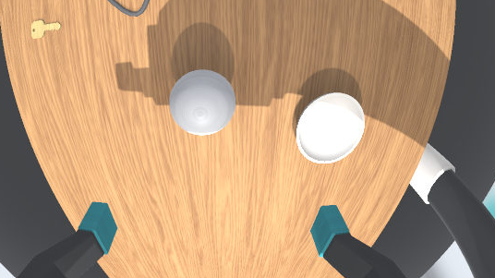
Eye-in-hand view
Operator: Approach-axis distance from fingertips to the key, please.
Robot: approx. 0.14 m
Operator: Moving forward 0.17 m along where it's aimed, does the hand stay short of the ball?
Robot: no
Operator: What is the Euclidean distance from the gripper fingertips to the bowl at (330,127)?
Robot: approx. 0.19 m
Operator: Are my fingertips within 0.15 m of the surface at (32,33)?
Robot: no
Operator: In image terms, is the key left of the end effector?
Robot: yes
Operator: Sideways, where's the ball compared to the fingertips?
Robot: left: 0.01 m
Operator: What's the distance from the claw tips to the surface at (347,98)?
Robot: approx. 0.18 m
Operator: Is the surface at (224,270) right of the gripper or left of it?
Robot: right
